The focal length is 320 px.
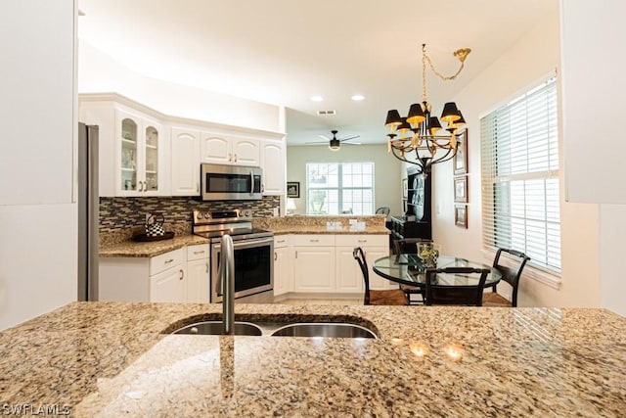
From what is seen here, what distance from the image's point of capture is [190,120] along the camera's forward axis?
355 cm

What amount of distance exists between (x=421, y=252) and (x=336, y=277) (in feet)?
5.51

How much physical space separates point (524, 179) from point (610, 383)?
7.82ft

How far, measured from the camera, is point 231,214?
4.14 metres

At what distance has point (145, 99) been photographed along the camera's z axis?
3527 millimetres

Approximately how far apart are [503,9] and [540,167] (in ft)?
3.84

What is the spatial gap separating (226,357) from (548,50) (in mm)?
2816

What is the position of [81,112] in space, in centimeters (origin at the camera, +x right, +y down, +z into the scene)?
(-193, -81, 267)

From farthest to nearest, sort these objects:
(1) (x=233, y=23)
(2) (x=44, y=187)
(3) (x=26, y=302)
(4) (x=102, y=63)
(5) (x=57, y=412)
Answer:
(4) (x=102, y=63), (1) (x=233, y=23), (3) (x=26, y=302), (2) (x=44, y=187), (5) (x=57, y=412)

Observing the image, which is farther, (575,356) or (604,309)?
(604,309)

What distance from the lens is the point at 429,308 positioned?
3.76 ft

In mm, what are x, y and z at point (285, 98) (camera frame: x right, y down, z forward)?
(-376, -1492, 4312)

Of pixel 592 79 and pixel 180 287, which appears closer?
pixel 592 79

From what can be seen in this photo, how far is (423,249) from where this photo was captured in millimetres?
2717

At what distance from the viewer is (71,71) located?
31.0 inches

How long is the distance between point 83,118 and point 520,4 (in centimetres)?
342

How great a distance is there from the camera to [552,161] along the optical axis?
2.29 metres

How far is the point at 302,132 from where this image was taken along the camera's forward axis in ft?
22.0

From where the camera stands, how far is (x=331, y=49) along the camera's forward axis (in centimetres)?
288

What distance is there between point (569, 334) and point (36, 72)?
1.47 meters

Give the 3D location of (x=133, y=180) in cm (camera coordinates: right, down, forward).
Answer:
(-168, -27, 299)

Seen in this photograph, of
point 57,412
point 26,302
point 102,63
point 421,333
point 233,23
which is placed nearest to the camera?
point 57,412

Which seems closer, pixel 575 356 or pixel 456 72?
pixel 575 356
